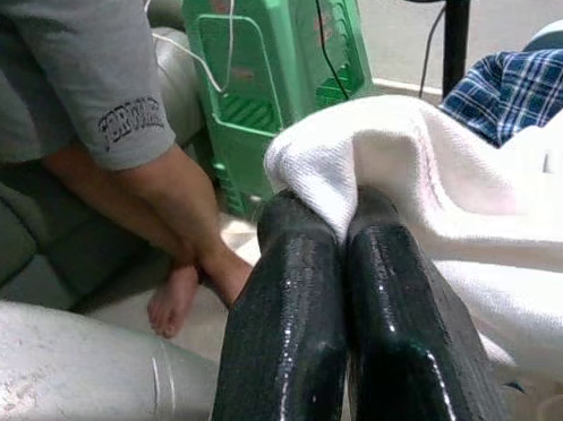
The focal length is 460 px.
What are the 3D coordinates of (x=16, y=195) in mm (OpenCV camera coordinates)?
(-552, -33, 955)

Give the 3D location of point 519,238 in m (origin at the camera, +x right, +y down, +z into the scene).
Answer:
(0.052, 0.006, 0.096)

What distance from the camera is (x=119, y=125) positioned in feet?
2.29

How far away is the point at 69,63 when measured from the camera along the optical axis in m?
0.64

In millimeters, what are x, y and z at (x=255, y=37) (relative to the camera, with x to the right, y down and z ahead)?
(-52, -351, 902)

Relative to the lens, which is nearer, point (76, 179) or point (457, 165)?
point (457, 165)

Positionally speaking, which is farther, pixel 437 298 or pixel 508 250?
pixel 508 250

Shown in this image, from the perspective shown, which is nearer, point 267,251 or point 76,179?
point 267,251

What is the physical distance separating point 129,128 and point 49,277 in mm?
576

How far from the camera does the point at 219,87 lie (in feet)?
3.47

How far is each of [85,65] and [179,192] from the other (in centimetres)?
26.0

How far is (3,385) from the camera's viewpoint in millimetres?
229

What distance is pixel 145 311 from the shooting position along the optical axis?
116.6 cm

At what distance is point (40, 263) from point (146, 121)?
0.55 m

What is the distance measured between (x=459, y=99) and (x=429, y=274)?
1.002ft

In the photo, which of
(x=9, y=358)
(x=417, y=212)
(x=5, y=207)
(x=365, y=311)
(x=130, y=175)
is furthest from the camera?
(x=5, y=207)

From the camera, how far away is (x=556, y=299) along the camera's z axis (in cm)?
9.0

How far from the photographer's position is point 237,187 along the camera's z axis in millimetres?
1173

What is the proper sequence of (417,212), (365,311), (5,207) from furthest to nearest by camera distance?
(5,207)
(417,212)
(365,311)

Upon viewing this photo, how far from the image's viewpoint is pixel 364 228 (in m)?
0.07

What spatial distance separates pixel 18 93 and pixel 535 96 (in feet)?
2.37

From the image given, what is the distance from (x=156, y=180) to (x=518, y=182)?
72.1 cm

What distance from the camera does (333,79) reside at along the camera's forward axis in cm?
98.2
